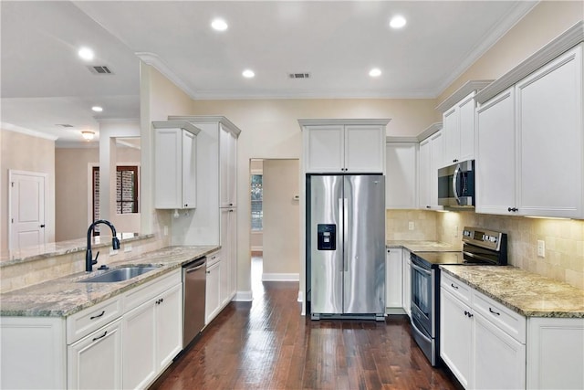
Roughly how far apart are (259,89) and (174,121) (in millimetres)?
1638

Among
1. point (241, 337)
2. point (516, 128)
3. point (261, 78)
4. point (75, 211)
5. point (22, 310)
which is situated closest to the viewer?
point (22, 310)

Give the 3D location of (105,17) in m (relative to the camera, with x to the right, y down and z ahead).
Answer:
(-1.67, -1.58, 3.00)

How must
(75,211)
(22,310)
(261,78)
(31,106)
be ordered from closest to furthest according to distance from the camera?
(22,310)
(261,78)
(31,106)
(75,211)

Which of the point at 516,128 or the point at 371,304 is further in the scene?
the point at 371,304

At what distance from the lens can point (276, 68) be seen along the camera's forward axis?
13.8 ft

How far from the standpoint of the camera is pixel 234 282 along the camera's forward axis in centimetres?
503

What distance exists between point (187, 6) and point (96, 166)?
7491 mm

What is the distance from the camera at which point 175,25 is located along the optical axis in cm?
314

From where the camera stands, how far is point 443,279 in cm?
286

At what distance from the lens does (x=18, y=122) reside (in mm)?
6270

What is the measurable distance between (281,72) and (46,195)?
6.00 metres

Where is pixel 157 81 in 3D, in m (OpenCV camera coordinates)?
(-1.60, -1.35, 3.99)

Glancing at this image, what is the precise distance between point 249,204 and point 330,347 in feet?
8.21

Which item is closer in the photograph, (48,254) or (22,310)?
(22,310)

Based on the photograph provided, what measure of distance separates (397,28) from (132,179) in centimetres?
748

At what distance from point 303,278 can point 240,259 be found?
1.18 metres

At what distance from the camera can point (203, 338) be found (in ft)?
12.2

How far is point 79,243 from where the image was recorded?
285 cm

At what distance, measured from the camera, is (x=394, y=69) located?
13.8 ft

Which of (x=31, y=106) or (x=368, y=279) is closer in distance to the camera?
(x=368, y=279)

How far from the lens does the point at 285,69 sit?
4.24 metres

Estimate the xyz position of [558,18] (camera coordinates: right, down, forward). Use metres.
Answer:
(1.93, -1.28, 2.43)
